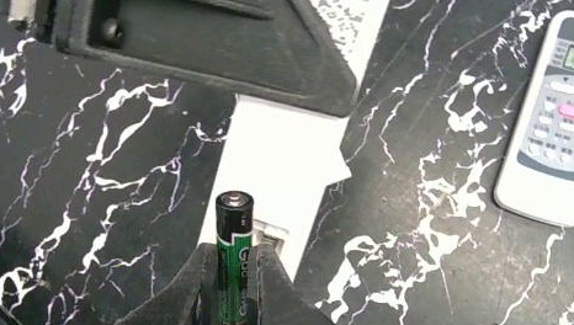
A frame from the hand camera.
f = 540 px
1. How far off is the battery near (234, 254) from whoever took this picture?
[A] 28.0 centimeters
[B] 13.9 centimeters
[B]
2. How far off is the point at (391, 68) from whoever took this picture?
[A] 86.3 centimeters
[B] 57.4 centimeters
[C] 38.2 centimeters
[C]
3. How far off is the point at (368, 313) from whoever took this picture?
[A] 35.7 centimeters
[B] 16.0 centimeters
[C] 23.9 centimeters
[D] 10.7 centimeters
[A]
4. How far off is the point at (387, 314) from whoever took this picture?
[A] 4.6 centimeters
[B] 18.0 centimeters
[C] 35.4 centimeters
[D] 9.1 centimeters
[C]
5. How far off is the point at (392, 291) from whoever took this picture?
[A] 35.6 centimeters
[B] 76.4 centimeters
[A]
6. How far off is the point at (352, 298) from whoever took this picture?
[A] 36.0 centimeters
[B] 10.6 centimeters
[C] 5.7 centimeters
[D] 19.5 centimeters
[A]
